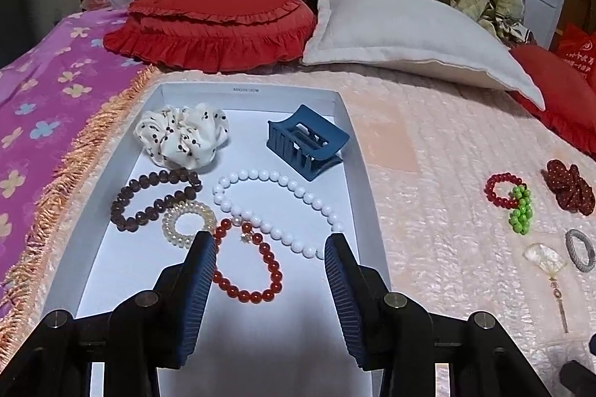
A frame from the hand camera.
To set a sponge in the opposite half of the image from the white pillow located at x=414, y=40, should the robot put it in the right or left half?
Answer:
left
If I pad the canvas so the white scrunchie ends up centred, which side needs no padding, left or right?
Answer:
right
